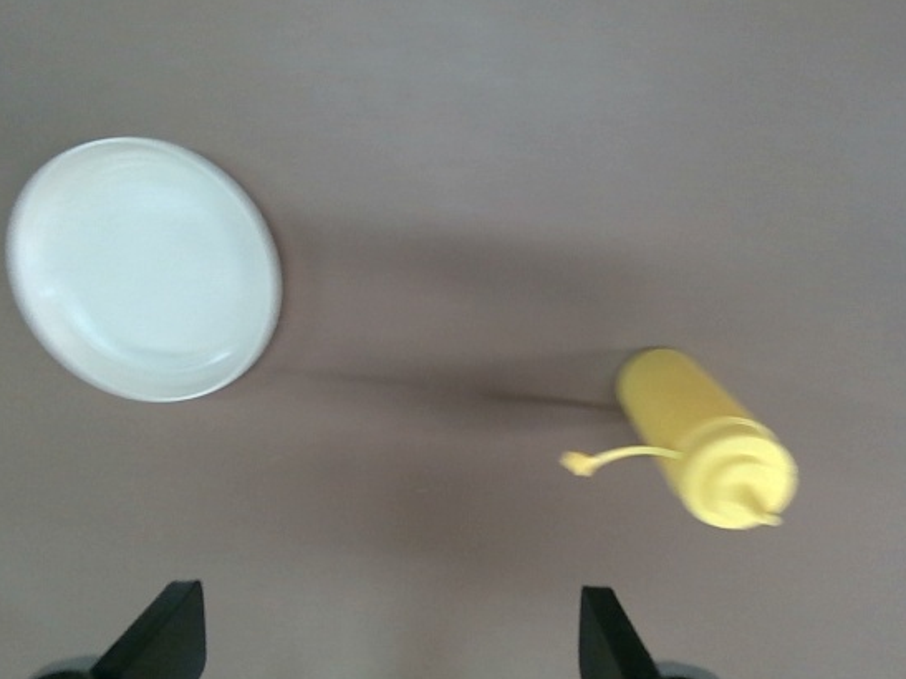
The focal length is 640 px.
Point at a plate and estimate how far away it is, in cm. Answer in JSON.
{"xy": [143, 257], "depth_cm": 49.2}
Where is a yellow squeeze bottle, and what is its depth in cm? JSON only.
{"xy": [724, 464], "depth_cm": 36.0}
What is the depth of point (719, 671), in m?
0.62
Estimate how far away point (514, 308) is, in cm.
50.4
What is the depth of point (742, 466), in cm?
36.0
